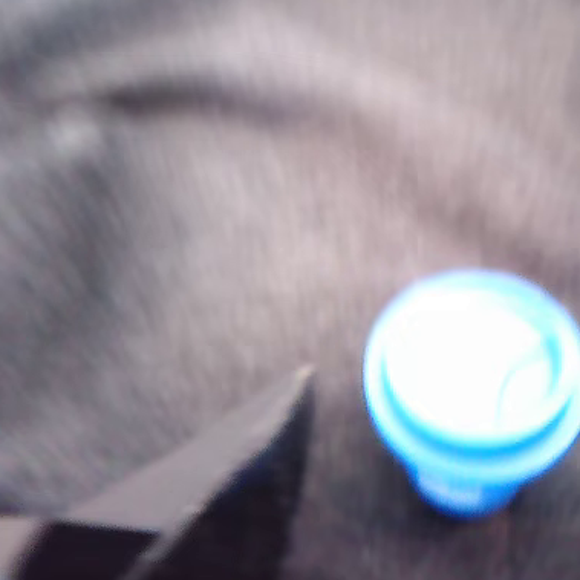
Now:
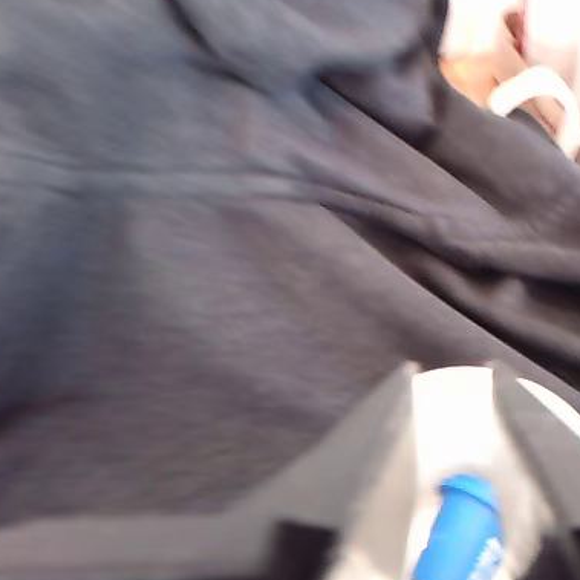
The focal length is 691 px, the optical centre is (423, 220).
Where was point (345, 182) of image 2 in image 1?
out of view
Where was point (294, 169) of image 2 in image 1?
out of view
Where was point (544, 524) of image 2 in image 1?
on the gripper
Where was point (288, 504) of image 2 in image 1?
on the gripper
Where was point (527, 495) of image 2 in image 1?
on the gripper
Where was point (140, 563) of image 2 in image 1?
on the gripper
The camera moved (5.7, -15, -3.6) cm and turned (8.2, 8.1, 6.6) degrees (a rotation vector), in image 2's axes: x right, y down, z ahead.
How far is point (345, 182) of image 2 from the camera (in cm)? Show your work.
In image 1: out of view, so can't triangulate
Estimated depth ~ 40.3 cm
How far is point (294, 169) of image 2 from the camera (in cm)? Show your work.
In image 1: out of view, so can't triangulate
Estimated depth ~ 39.6 cm
